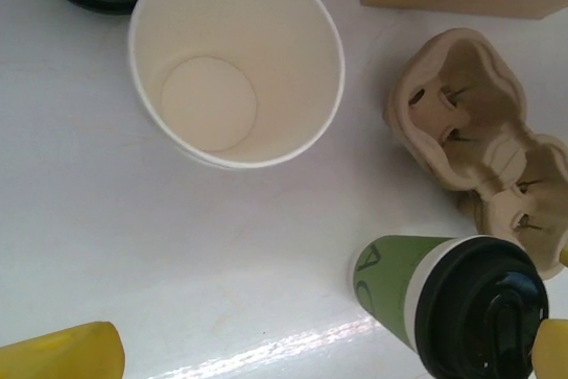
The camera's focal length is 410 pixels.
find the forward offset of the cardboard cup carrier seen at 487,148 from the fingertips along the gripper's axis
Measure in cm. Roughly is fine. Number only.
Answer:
23
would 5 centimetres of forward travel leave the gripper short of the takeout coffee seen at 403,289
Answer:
Yes.
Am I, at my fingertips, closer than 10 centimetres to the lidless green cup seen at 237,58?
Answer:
No.
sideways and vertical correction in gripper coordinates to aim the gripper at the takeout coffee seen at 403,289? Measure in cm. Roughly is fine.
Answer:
5 right, 9 down
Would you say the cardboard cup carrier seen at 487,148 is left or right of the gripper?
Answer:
right
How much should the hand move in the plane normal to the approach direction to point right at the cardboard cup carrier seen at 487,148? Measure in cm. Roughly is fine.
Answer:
12 right, 4 down
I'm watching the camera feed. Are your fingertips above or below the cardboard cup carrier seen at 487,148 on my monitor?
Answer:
Below.
